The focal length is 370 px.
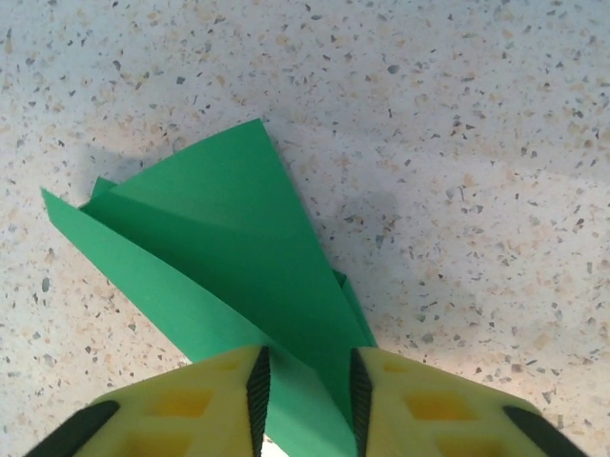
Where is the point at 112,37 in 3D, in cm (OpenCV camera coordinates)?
(-7.1, -7.0, 13.5)

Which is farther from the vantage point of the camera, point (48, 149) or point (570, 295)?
point (48, 149)

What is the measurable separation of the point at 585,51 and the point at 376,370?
0.390 ft

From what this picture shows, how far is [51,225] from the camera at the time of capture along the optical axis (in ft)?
0.456

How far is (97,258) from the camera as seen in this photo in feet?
0.422

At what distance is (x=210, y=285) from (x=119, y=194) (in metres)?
0.045

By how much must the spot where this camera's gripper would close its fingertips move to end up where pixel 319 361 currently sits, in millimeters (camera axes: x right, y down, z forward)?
(3, 7, 23)

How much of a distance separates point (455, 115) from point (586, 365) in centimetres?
8.9

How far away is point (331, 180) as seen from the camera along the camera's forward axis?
0.126 m

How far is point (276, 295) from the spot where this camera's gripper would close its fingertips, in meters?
0.031

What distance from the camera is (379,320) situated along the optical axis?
12.4 centimetres

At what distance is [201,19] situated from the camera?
131 mm

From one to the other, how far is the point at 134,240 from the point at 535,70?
0.466 ft

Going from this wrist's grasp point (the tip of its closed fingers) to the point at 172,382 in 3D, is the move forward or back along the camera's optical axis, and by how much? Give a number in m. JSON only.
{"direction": "back", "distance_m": 0.022}

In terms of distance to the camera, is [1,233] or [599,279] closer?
[599,279]

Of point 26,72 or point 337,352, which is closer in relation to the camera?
point 337,352

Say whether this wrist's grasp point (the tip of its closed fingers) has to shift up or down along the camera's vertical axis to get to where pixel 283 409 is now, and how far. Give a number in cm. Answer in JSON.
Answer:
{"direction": "down", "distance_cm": 2.3}

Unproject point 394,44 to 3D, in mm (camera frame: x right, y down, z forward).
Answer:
(30, -61, 123)

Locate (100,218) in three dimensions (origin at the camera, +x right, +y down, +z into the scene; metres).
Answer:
(-0.071, -0.003, 0.128)

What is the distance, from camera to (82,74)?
0.450 ft

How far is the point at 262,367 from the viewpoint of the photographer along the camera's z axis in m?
0.082

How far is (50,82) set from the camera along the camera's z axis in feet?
0.455

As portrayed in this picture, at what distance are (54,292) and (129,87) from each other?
0.269ft

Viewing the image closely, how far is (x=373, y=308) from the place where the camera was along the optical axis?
0.124 metres

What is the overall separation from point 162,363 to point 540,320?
0.129 metres
